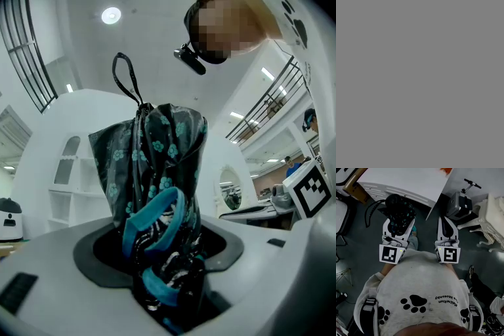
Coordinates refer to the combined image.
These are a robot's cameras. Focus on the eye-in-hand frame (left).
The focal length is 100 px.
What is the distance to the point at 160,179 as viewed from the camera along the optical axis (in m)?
0.08

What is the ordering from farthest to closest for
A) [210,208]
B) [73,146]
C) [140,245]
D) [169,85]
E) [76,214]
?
1. [169,85]
2. [210,208]
3. [73,146]
4. [76,214]
5. [140,245]

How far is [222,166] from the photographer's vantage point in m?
1.53

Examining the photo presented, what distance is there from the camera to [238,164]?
5.516 feet

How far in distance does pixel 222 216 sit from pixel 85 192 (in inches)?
37.44

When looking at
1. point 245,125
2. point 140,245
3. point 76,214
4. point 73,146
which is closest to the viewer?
point 140,245

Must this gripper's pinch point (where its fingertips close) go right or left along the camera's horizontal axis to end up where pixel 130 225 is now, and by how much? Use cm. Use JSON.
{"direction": "left", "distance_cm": 2.7}

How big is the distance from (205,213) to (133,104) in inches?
85.27

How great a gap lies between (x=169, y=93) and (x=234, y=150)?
2.81 meters

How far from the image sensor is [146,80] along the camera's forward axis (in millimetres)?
2345

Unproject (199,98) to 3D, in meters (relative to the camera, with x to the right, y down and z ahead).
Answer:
(1.223, -2.634, 3.288)

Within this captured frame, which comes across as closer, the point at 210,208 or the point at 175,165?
the point at 175,165

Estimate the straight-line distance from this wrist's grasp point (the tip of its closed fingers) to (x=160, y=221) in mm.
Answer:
43

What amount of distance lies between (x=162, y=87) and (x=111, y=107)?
2137 millimetres

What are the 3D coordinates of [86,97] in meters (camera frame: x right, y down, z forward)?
(-1.740, -1.546, 1.473)

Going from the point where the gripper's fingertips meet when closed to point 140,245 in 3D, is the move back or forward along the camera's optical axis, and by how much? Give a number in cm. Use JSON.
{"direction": "back", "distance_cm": 4.4}

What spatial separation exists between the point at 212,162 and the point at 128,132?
161.0cm

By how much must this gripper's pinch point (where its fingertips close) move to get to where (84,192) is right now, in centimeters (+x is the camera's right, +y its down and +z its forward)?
(-70.2, 15.8, 55.5)

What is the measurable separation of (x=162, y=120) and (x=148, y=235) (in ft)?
0.32

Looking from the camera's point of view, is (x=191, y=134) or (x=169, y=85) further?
(x=169, y=85)

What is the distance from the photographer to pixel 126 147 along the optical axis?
8.2cm

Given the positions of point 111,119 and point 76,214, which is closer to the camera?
point 76,214

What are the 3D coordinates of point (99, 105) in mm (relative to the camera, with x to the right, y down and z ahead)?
(-1278, -1198, 1445)

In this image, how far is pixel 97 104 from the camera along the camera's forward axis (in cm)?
144.4

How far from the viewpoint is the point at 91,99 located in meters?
1.47

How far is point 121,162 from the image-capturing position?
8.0 centimetres

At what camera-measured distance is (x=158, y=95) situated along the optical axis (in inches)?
117.63
